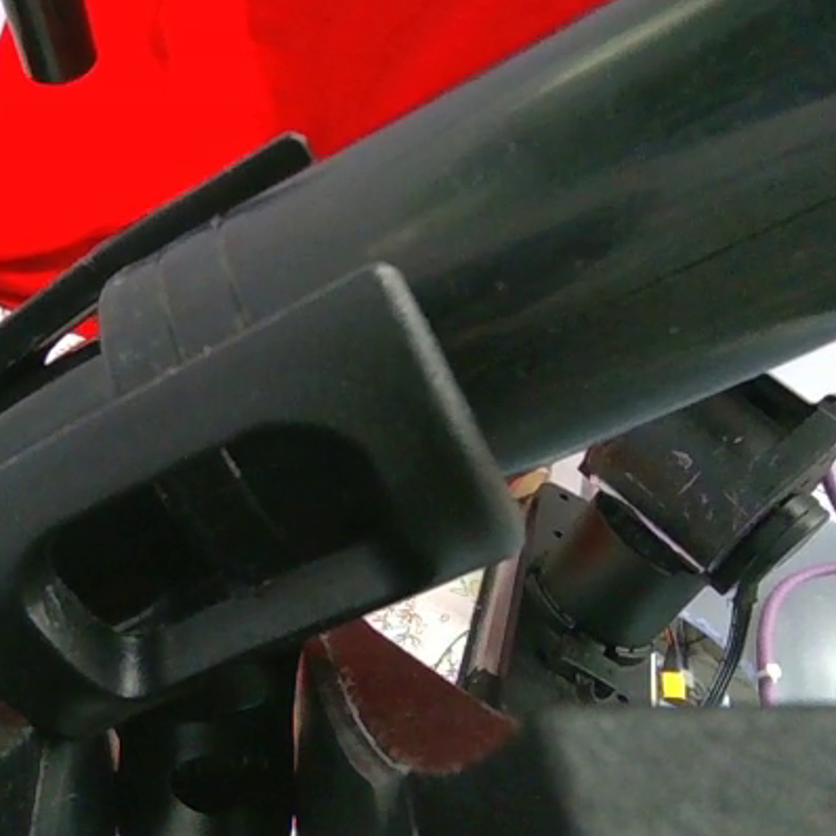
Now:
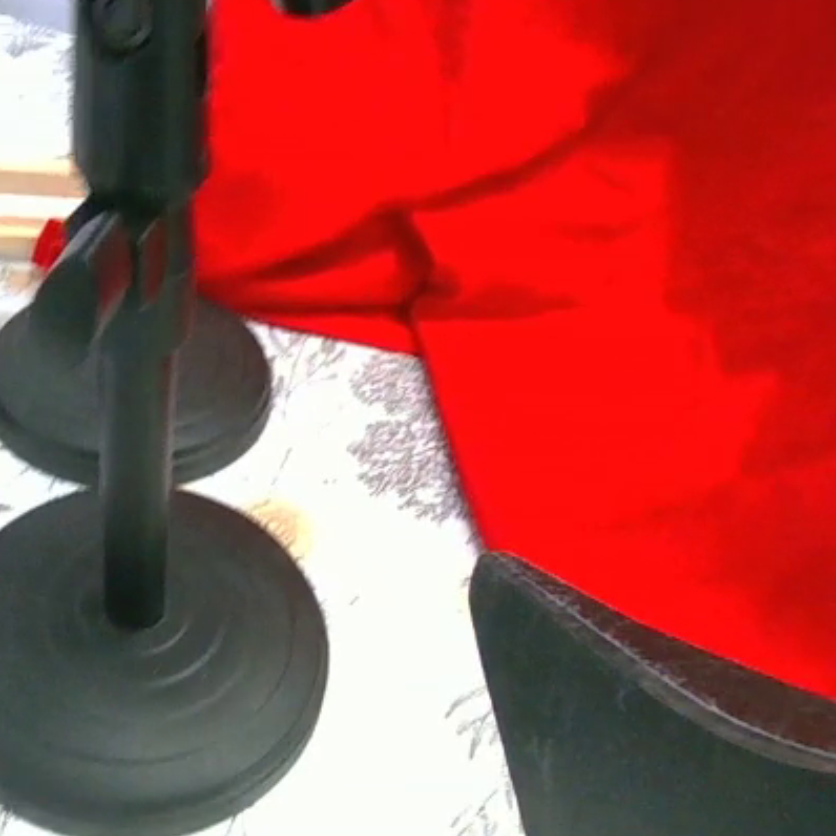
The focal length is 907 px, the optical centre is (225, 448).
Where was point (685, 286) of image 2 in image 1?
hidden
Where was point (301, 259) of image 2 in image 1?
[33, 259]
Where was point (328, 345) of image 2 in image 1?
hidden
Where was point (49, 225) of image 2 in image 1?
out of view
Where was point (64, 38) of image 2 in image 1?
out of view
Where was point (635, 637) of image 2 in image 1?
on the gripper
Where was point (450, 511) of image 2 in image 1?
hidden
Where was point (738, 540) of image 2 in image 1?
hidden
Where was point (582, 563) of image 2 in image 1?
hidden
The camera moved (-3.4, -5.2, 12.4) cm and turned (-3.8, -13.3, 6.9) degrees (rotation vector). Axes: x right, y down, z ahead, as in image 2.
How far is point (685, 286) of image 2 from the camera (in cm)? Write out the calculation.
In image 1: hidden, so can't triangulate
Estimated depth ≈ 37.5 cm
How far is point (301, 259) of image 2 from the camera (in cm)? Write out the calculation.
In image 1: (33, 259)
Lens distortion: small
With the camera's turn undone = (33, 259) rotated by (3.8, 13.3, -6.9) degrees = (220, 212)
Disparity in x = 220 - 301 = -81 px
Pixels from centre = 220 - 225 = -5 px
Depth = (focal length × move right - pixels from centre × move ahead) / disparity = (907 × (-3.4) - (-5) × 12.4) / (-81) = (-3083.8 - (-62)) / (-81) = -3021.8 / (-81) = 37.3 cm
